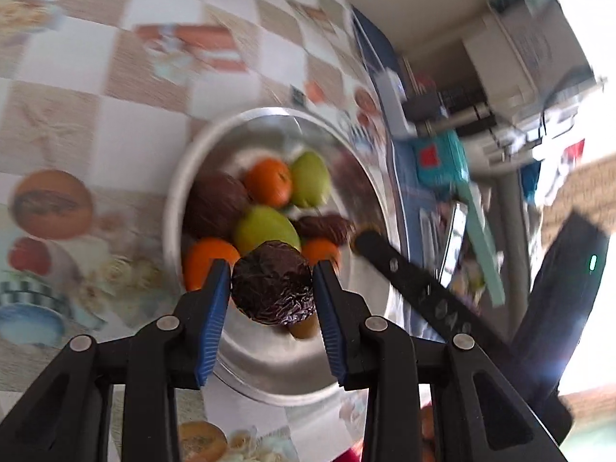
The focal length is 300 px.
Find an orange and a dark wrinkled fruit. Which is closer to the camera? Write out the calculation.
Orange: pixel (269, 183), depth: about 20.9 cm
Dark wrinkled fruit: pixel (272, 290), depth: about 11.7 cm
Depths: 11.7 < 20.9
Closer: dark wrinkled fruit
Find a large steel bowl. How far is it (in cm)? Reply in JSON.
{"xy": [275, 368], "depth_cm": 19.2}
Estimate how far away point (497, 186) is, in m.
0.654
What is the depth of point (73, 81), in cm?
15.4
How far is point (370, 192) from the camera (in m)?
0.289
